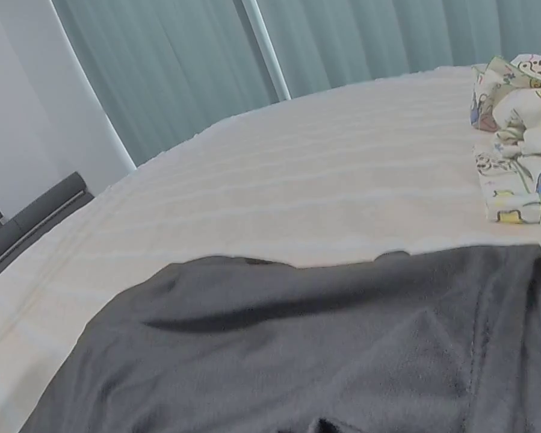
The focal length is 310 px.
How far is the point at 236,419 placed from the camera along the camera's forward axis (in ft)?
0.401

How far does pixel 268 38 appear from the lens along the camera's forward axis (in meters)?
1.597

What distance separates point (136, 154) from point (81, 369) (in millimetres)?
2610

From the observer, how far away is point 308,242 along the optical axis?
0.827ft

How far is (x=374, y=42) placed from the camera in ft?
4.506

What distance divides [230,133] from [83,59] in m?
2.041

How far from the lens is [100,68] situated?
2209mm

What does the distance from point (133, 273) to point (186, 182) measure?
1.059 ft

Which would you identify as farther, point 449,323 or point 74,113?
point 74,113

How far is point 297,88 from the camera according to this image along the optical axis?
5.495 feet

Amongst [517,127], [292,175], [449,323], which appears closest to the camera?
[449,323]

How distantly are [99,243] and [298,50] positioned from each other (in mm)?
1422

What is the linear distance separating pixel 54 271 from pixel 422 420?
618mm

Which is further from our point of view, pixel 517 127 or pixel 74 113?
pixel 74 113

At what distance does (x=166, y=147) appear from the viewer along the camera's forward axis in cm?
234.3

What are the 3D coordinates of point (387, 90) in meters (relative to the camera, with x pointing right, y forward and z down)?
(0.311, 0.835, -0.362)

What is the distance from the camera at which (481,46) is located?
3.749 ft

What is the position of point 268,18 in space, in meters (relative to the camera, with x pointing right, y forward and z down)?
(-0.028, 1.538, -1.008)

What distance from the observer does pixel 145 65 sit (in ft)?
6.649

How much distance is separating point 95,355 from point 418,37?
1.595 metres

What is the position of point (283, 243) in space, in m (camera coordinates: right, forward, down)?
(0.011, 0.267, 0.023)

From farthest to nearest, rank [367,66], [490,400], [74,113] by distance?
[74,113], [367,66], [490,400]
